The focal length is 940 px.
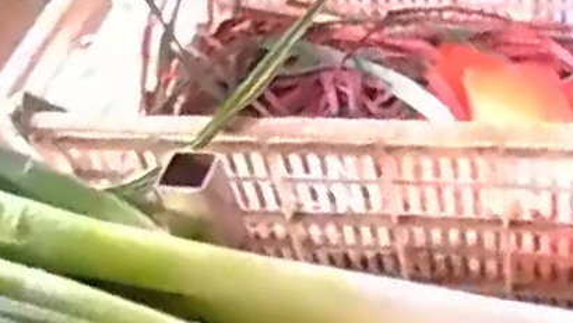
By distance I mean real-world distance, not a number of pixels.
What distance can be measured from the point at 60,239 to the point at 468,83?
1.702 feet

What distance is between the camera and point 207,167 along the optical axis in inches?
17.66

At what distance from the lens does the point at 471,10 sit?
3.033ft

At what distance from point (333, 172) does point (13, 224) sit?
0.276 meters

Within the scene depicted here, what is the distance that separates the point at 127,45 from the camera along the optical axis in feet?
2.983

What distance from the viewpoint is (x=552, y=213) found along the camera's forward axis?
65.9 centimetres

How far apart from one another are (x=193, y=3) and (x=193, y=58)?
5.5cm

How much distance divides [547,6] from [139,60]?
0.400 m

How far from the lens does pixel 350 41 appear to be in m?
0.934

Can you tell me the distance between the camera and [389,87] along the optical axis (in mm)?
892

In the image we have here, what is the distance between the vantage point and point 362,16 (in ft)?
3.092

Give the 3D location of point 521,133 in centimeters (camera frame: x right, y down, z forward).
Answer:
(15.5, -1.8, 60.2)

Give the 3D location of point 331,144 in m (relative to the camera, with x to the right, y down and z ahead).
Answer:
(0.032, -0.012, 0.649)

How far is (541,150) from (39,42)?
0.408 meters

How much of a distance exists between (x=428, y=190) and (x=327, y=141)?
0.279 feet

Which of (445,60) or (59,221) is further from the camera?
(445,60)

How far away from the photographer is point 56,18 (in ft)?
2.587

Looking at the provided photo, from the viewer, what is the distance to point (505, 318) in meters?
0.426

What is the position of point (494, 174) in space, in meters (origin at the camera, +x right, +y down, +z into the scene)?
(0.145, 0.009, 0.642)
